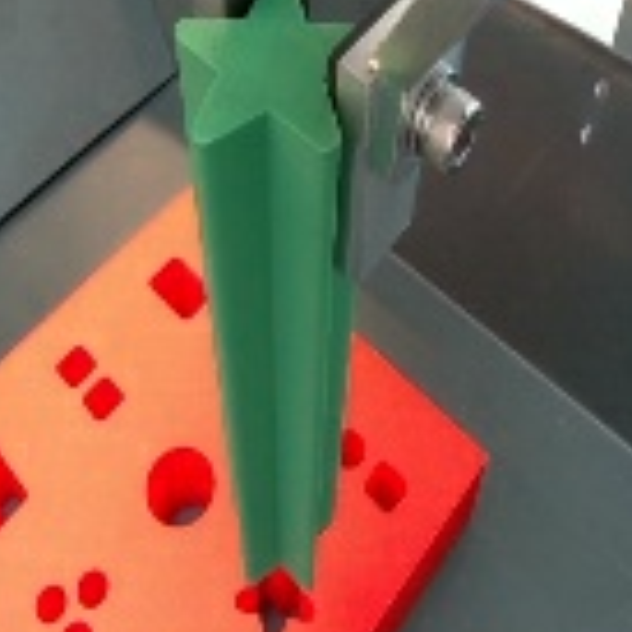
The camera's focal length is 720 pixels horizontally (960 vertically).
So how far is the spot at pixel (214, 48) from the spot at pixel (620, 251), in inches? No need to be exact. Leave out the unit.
13
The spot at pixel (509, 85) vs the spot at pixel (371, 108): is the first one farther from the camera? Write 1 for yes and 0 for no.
1
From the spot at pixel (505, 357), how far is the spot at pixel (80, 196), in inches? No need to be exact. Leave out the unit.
12
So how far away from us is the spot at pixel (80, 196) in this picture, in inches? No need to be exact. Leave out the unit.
21
